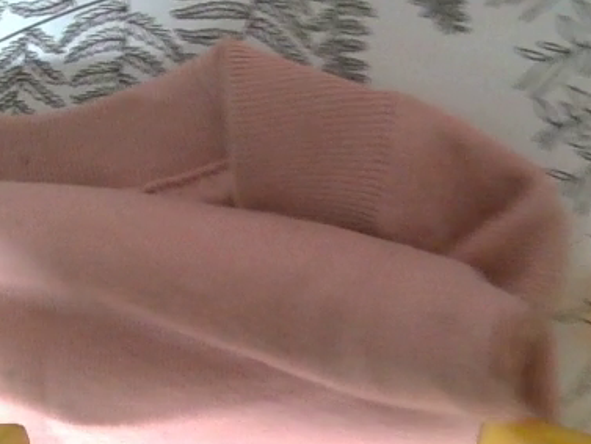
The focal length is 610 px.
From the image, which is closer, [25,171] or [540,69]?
[540,69]

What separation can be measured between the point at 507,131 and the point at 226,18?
51 mm

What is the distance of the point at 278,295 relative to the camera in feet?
0.314

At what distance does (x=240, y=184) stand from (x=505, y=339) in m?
0.049

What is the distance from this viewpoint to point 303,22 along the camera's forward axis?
0.103 metres

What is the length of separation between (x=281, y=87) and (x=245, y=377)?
49 millimetres

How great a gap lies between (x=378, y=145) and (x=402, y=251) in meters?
0.017

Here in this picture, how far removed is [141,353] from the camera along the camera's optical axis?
10.3 cm

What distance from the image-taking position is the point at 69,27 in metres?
0.116

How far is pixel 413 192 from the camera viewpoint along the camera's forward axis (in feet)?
0.326

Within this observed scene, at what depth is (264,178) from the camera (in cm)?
10.5

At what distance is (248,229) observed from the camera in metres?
0.099

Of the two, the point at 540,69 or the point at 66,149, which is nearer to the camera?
the point at 540,69

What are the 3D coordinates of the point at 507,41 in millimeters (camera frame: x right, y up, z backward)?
(32, 27, -95)

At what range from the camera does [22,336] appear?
0.105 meters

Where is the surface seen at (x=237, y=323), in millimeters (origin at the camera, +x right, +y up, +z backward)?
(-9, -16, -97)

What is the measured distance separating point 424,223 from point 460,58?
0.026 metres

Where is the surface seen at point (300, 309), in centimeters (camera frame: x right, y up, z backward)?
(0.1, -1.4, -9.5)

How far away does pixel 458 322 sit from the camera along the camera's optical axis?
0.092m

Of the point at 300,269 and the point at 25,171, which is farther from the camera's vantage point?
the point at 25,171

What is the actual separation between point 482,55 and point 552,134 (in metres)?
0.016
